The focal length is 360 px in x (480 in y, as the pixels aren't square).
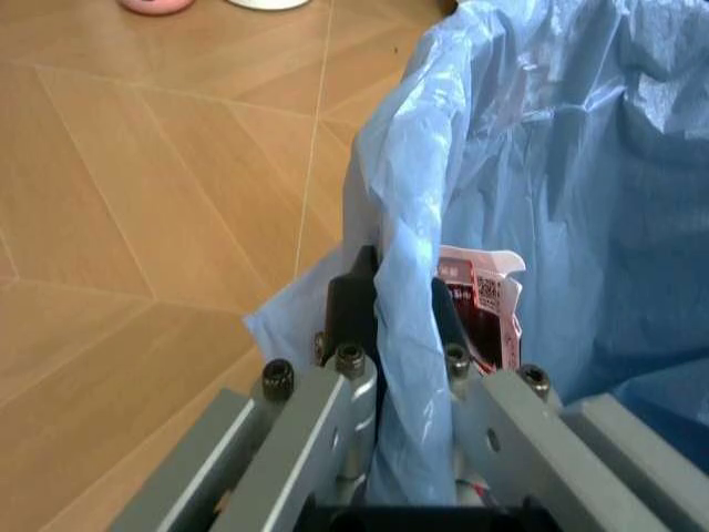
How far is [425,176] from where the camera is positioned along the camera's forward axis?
0.101 meters

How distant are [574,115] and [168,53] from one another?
91.4 centimetres

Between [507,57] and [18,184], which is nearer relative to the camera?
[507,57]

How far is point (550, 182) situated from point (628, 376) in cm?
9.1

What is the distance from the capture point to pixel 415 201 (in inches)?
3.90

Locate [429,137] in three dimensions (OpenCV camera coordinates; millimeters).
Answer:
(22, -29, 105)

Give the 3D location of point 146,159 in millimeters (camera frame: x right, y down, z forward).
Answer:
(-390, -155, 670)

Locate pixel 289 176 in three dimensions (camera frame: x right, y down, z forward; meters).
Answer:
(-0.125, -0.134, 0.702)

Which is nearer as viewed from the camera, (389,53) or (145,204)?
(145,204)

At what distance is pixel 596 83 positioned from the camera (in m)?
0.154

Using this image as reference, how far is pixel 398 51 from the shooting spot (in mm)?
983

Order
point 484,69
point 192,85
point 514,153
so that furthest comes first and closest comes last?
point 192,85 > point 514,153 > point 484,69

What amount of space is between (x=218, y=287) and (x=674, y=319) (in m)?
0.539

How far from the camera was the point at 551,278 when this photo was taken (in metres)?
0.190

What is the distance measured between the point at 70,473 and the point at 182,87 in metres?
0.601

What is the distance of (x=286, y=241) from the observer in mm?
629

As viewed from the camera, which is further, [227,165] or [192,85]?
[192,85]

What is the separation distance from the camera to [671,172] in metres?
0.158

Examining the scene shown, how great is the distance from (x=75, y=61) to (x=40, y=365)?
0.557 metres

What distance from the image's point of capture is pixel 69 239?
0.568m

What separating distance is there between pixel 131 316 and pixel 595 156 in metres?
0.574

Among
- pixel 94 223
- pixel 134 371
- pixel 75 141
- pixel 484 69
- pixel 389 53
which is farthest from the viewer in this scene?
pixel 389 53

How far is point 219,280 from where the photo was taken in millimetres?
573
